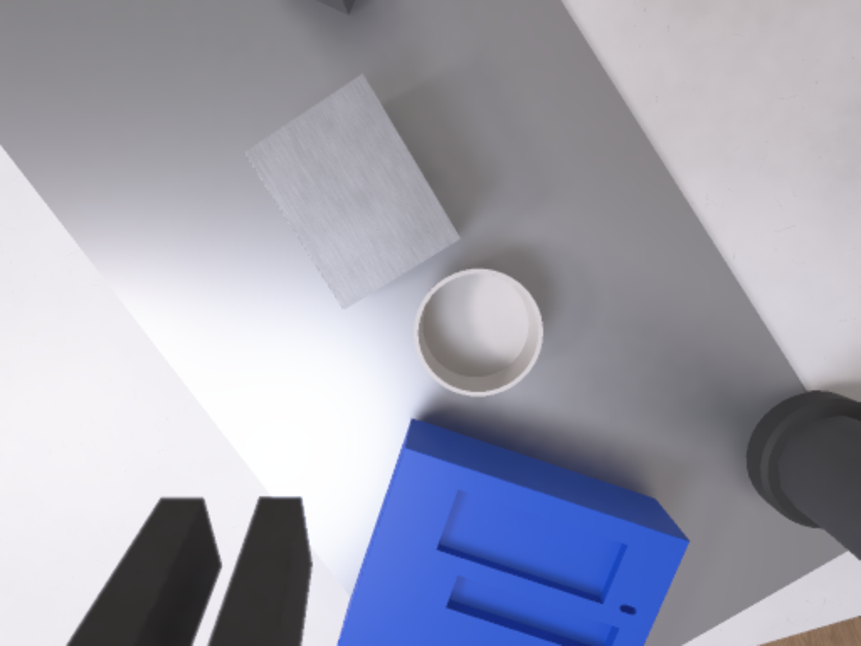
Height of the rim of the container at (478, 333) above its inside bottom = 32 mm
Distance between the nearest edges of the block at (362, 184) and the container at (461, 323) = 15 mm
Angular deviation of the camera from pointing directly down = 9°
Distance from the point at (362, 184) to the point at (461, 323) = 116 mm
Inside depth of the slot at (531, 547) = 7 mm
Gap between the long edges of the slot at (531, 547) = 42 mm
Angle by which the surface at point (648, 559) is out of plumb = 90°
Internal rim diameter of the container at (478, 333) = 73 mm
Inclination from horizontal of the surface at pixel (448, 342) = 0°
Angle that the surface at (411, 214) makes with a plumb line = 90°
